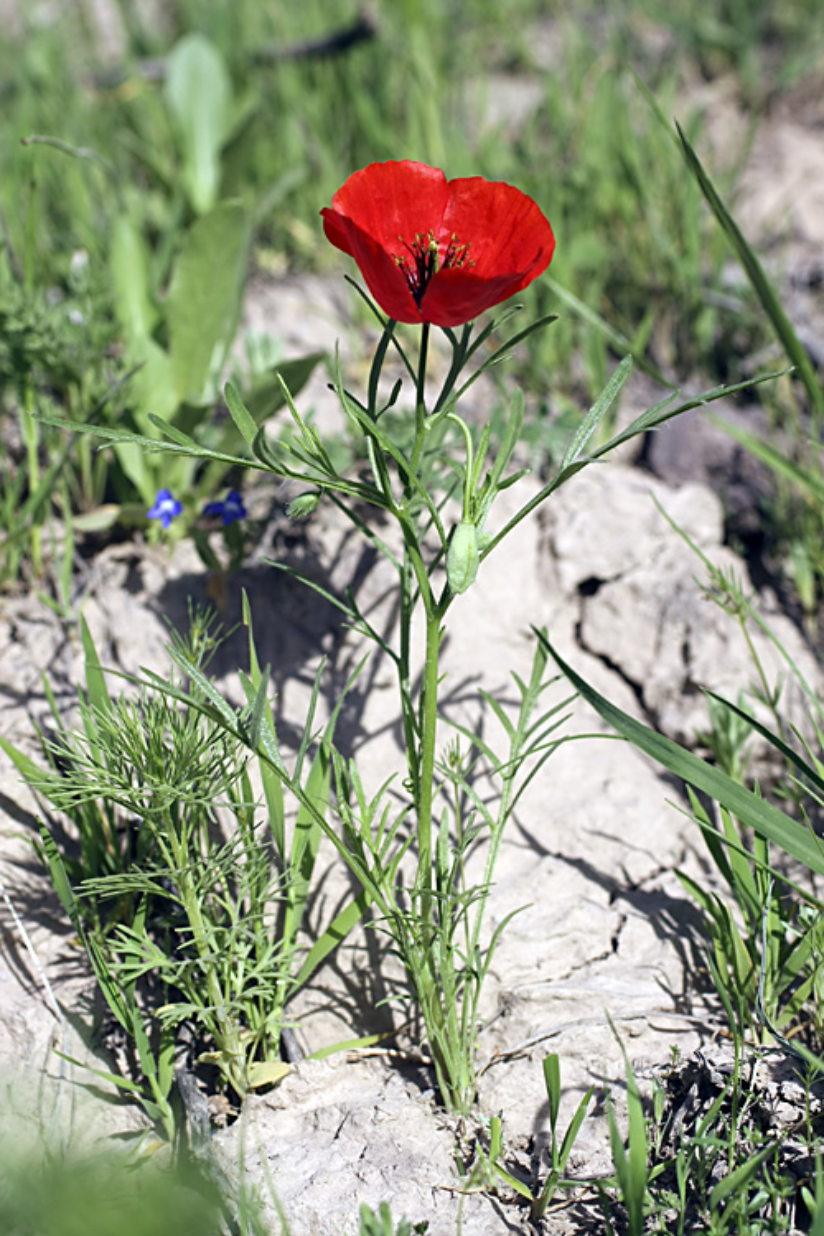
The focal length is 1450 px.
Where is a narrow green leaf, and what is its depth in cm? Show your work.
Location: (599, 411)
Edge pixels: (561, 470), (632, 358)
Apparent span = sqrt((632 - 561)^2 + (470 - 358)^2) = 133 px
Real span: about 2.9 cm
Distance from the camera = focal length * real span / apparent span = 1450 * 2.9 / 133 = 31.6 cm
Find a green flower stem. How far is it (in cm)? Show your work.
Location: (429, 760)
Edge pixels: (426, 941), (432, 608)
Apparent span = sqrt((432 - 426)^2 + (941 - 608)^2) = 333 px
Real span: about 7.5 cm
Distance from the camera = focal length * real span / apparent span = 1450 * 7.5 / 333 = 32.7 cm
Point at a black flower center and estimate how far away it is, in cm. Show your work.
Location: (429, 261)
Edge pixels: (402, 271), (470, 243)
Apparent span = sqrt((470 - 402)^2 + (271 - 243)^2) = 74 px
Real span: about 1.6 cm
Distance from the camera = focal length * real span / apparent span = 1450 * 1.6 / 74 = 31.4 cm
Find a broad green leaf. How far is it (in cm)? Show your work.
Location: (206, 297)
Edge pixels: (182, 402), (228, 201)
Apparent span = sqrt((228 - 182)^2 + (402 - 201)^2) = 206 px
Real span: about 7.1 cm
Distance from the camera = focal length * real span / apparent span = 1450 * 7.1 / 206 = 50.0 cm
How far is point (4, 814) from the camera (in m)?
0.416
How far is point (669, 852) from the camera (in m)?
0.421
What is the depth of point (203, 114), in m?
0.638
